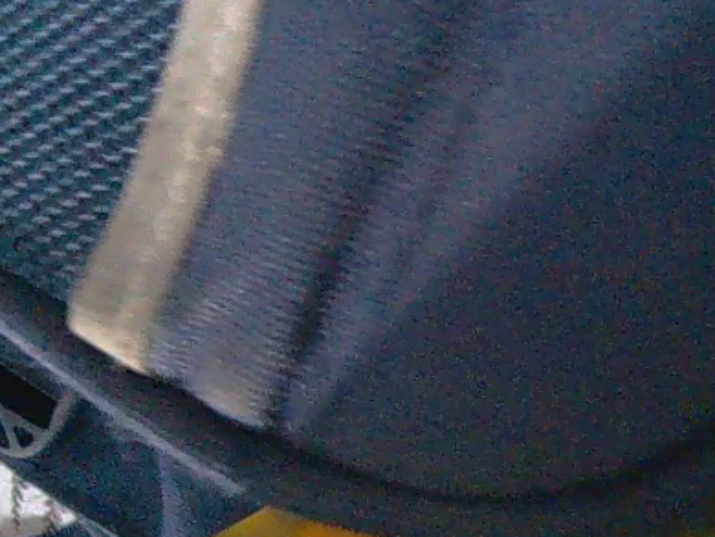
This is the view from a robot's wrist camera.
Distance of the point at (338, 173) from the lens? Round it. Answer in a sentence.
The point at (338, 173) has a depth from the camera of 7cm.

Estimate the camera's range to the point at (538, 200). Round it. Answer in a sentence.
The point at (538, 200) sits 6cm from the camera.

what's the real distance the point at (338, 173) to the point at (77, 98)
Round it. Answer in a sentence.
From the point at (338, 173) to the point at (77, 98) it is 3cm.

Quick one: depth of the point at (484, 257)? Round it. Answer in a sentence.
The range from the camera to the point at (484, 257) is 6cm.

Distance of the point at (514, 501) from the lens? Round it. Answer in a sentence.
From where the picture was taken, the point at (514, 501) is about 7cm away.

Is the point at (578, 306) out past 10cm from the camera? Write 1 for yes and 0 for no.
0

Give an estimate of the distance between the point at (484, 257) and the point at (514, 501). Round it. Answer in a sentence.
Going straight from the point at (484, 257) to the point at (514, 501) covers 2cm.

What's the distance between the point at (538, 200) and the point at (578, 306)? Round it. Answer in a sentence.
Between the point at (538, 200) and the point at (578, 306), the distance is 1cm.

